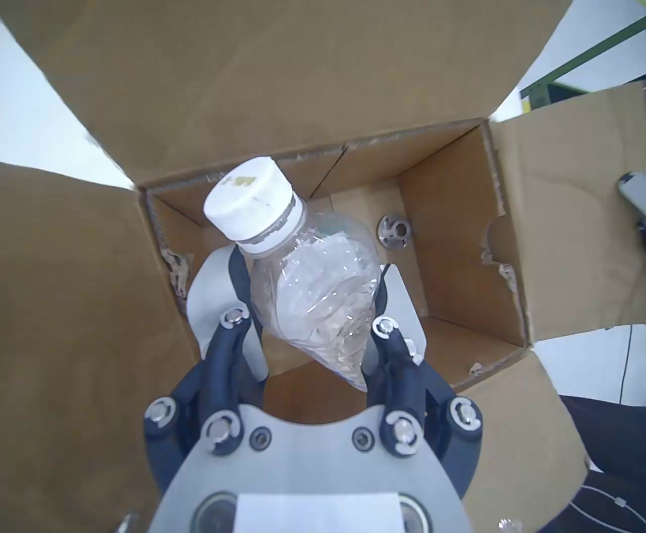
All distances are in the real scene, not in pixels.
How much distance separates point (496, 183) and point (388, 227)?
15.4 cm

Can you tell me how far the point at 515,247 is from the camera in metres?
0.242

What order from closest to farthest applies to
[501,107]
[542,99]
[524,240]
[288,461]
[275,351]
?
[288,461] → [524,240] → [275,351] → [501,107] → [542,99]

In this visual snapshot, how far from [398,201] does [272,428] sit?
0.379m

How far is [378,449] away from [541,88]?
1070mm

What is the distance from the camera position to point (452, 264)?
321 mm

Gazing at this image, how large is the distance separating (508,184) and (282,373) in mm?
361

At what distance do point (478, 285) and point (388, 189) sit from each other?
0.614 feet

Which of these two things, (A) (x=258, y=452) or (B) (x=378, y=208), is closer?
(A) (x=258, y=452)

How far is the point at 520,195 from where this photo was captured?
0.231m

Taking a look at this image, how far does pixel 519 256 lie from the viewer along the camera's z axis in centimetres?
24.0

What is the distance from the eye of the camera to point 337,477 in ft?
0.169

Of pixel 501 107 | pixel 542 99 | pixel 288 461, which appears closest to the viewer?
pixel 288 461

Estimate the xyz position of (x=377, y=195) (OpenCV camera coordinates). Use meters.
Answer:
(0.095, -0.113, 0.368)

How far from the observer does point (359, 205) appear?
363 millimetres

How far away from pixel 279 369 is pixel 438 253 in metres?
0.284

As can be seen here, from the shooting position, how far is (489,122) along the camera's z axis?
23.1 cm

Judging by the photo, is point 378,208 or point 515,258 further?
point 378,208

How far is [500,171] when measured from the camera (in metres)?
0.233

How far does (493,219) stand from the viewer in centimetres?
25.3

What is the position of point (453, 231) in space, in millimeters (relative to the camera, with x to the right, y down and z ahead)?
(177, -49, 305)

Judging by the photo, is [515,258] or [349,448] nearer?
[349,448]

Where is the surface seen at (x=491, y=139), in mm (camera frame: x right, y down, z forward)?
(178, -131, 232)
